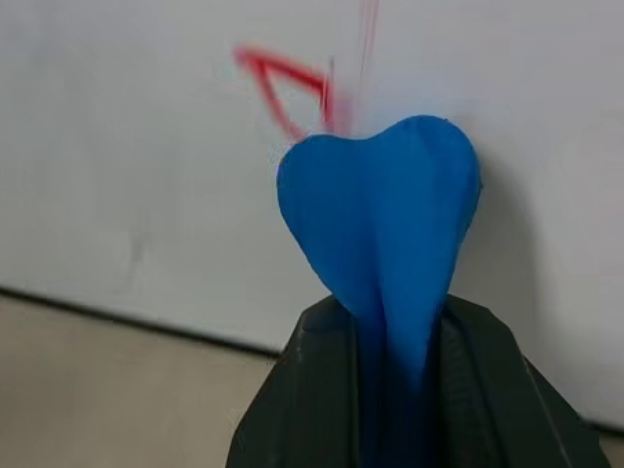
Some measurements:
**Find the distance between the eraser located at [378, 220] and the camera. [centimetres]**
9 cm

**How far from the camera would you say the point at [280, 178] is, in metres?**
0.09 m

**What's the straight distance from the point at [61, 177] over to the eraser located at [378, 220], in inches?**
3 in

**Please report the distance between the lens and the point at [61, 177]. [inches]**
5 in

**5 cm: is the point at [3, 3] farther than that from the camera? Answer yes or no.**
yes

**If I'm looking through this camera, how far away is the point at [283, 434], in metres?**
0.06 m

